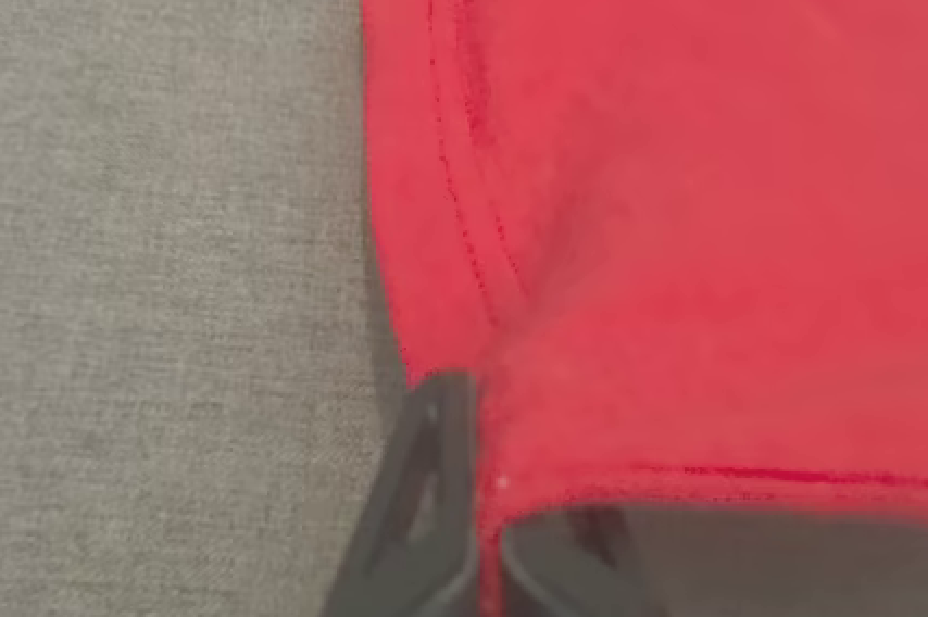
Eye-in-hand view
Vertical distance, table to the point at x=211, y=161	0 mm
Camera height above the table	161 mm
